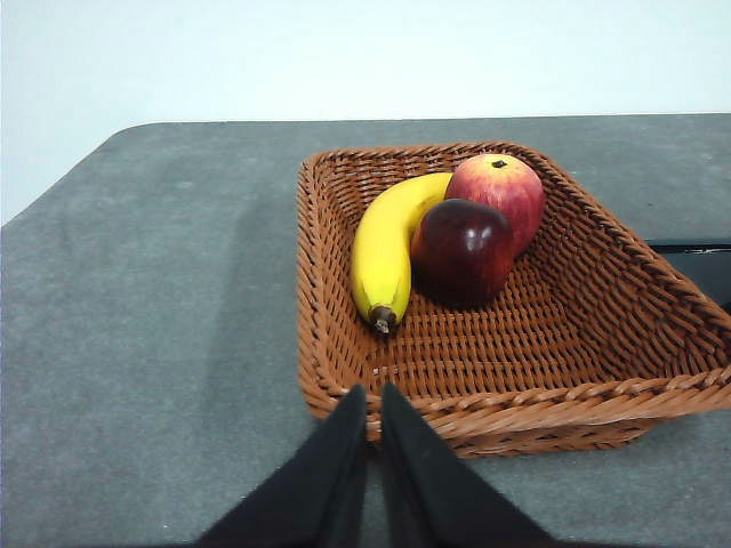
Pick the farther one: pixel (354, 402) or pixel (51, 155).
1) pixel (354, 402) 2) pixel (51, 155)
2) pixel (51, 155)
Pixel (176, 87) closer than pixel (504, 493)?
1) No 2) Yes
1) No
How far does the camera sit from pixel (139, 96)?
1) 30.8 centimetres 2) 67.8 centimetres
2) 67.8 centimetres
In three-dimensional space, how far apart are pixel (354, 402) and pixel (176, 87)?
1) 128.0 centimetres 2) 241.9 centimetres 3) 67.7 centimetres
3) 67.7 centimetres
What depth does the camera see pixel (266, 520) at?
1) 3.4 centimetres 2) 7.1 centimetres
2) 7.1 centimetres
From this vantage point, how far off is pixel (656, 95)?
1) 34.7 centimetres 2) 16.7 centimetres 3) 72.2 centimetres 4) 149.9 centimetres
3) 72.2 centimetres
